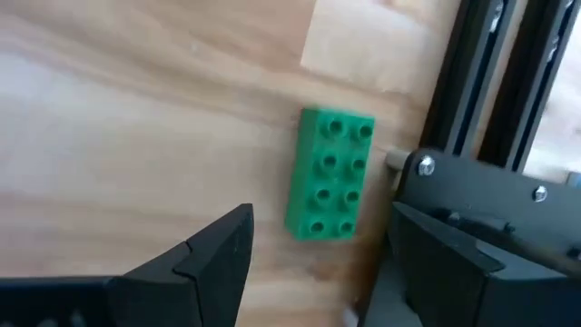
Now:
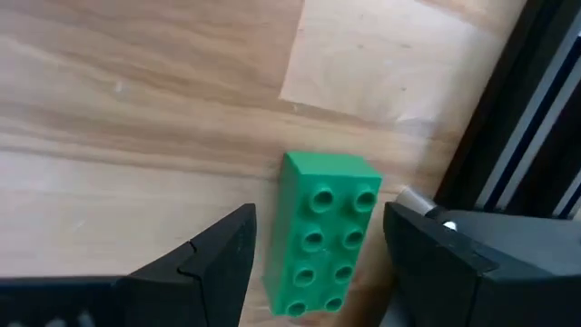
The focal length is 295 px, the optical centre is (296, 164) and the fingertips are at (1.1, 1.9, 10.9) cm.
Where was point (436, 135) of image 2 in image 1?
[410, 106]
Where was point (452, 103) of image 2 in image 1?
[417, 82]
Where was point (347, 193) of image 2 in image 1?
[352, 126]
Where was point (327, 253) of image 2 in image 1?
[337, 182]
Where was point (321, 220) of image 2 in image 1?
[335, 145]
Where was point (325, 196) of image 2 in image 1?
[337, 125]
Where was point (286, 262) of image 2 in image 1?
[310, 184]
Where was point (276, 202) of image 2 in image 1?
[296, 146]
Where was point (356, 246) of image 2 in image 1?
[361, 172]
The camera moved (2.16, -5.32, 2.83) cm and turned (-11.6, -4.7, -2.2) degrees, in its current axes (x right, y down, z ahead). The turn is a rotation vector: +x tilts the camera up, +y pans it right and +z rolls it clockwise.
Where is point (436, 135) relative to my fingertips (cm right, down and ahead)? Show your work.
In image 1: (410, 106)
Lens distortion: small
With the camera's turn undone = (410, 106) rotated by (11.6, 4.7, 2.2) degrees = (451, 42)
Parallax in y = 42 - 135 = -93 px
Pixels from centre = 42 - 164 = -122 px
Depth = (focal length * move down - pixels from centre * move ahead) / parallax = (295 * (-5.32) - (-122) * 2.83) / (-93) = (-1569.4 - (-345.26)) / (-93) = -1224.14 / (-93) = 13.2 cm
Right of the camera = (x - centre x) * depth / focal length = (436 - 296) * 13.2 / 295 = 6.3 cm
Down from the camera = (y - centre y) * depth / focal length = (135 - 164) * 13.2 / 295 = -1.3 cm
From the fingertips = (right, down, depth) - fingertips = (6.3, -1.3, 13.2) - (1.1, 1.9, 10.9) = (5.2, -3.2, 2.3) cm
Would the fingertips close on that exact spot? no
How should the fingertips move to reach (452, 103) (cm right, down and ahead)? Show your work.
In image 1: (417, 82)
Lens distortion: small
With the camera's turn undone = (417, 82) rotated by (11.6, 4.7, 2.2) degrees = (463, 14)
Parallax in y = 14 - 103 = -89 px
Pixels from centre = 14 - 164 = -150 px
Depth = (focal length * move down - pixels from centre * move ahead) / parallax = (295 * (-5.32) - (-150) * 2.83) / (-89) = (-1569.4 - (-424.5)) / (-89) = -1144.9 / (-89) = 12.9 cm
Right of the camera = (x - centre x) * depth / focal length = (452 - 296) * 12.9 / 295 = 6.8 cm
Down from the camera = (y - centre y) * depth / focal length = (103 - 164) * 12.9 / 295 = -2.7 cm
From the fingertips = (right, down, depth) - fingertips = (6.8, -2.7, 12.9) - (1.1, 1.9, 10.9) = (5.7, -4.6, 2.0) cm
Would the fingertips close on that exact spot? no
